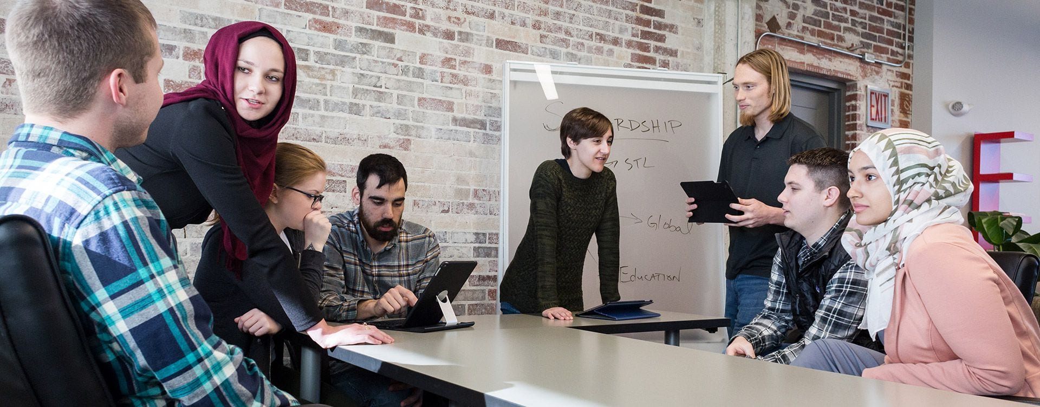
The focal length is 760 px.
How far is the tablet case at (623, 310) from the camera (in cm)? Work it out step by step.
Edge pixels: (576, 315), (658, 313)
Actual span: about 30.6 cm
Span in the image = sqrt((658 - 576)^2 + (315 - 313)^2) = 82 px
Distance from the camera = focal length * actual span / span in the image = 760 * 30.6 / 82 = 283.6 cm
